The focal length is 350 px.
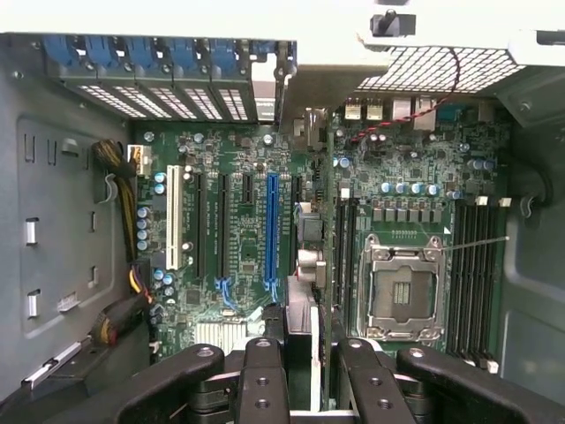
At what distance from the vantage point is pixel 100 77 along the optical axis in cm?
18.5

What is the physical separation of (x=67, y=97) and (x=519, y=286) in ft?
1.193

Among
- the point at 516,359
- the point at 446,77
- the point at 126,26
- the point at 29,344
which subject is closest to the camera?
the point at 126,26

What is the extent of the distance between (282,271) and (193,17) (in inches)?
8.14

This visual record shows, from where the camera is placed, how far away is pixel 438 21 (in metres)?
0.147

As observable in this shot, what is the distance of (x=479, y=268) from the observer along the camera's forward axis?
0.304 m

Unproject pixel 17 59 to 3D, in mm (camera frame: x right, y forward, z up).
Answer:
(-126, 164, 75)

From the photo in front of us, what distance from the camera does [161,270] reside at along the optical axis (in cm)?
29.4

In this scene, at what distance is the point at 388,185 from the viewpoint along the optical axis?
29.4cm

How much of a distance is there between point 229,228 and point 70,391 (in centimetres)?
15.7

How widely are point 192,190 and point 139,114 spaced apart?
0.236 ft

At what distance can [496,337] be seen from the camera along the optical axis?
0.310 metres

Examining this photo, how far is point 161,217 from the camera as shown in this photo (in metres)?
0.295

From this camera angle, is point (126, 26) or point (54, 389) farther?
point (54, 389)

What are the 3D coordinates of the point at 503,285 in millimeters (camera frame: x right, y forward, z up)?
(198, 307, -62)

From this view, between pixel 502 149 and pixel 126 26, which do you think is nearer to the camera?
pixel 126 26

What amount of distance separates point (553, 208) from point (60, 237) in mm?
340

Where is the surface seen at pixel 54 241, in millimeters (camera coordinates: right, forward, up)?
(-130, 197, -14)

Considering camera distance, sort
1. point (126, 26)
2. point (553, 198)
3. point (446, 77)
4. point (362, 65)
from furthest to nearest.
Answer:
1. point (553, 198)
2. point (446, 77)
3. point (126, 26)
4. point (362, 65)

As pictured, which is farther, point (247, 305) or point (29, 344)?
point (247, 305)

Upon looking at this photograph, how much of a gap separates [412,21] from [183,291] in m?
0.255

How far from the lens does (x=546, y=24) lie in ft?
0.536

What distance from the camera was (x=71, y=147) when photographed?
21.2 cm
